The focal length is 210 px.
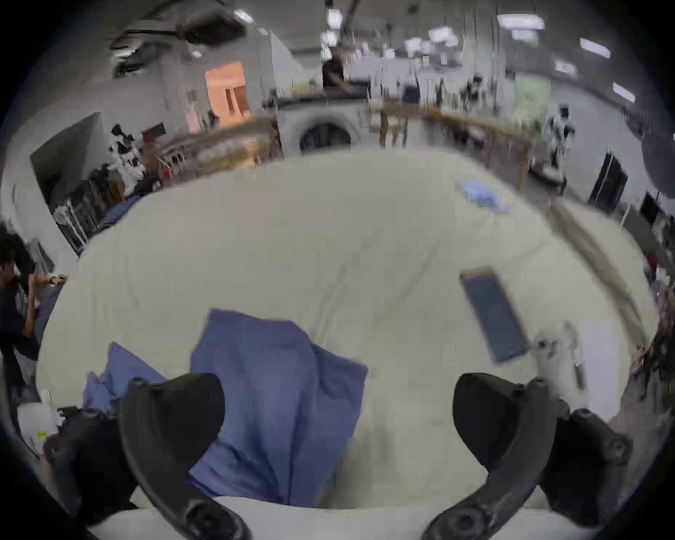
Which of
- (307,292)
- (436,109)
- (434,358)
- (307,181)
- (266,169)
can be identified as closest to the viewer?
(434,358)

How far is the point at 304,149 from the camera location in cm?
127.5

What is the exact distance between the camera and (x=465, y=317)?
0.261 m

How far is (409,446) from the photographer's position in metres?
0.165

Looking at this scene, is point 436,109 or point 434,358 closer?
point 434,358

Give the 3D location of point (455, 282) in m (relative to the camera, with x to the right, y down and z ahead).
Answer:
(0.193, 0.019, 0.305)

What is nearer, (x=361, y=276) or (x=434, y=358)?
(x=434, y=358)

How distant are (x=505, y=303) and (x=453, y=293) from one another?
0.325 feet

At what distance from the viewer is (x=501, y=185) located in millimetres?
572

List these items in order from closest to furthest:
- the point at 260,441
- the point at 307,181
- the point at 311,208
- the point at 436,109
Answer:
the point at 260,441
the point at 311,208
the point at 307,181
the point at 436,109

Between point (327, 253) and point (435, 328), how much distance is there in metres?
0.218

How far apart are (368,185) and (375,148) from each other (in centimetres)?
40.8

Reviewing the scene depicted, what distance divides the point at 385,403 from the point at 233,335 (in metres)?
0.224

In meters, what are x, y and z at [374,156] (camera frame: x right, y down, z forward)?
(0.142, -0.437, 0.714)

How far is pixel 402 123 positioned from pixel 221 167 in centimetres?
199.8

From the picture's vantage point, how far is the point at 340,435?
0.181 m

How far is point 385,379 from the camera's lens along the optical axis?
222 millimetres

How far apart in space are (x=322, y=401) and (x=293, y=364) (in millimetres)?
56

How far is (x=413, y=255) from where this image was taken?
0.351m

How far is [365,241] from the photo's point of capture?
38.2cm

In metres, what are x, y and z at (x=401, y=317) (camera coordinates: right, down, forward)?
(0.089, 0.066, 0.273)

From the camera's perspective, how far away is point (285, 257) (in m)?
0.369

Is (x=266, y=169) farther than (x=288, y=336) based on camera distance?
Yes
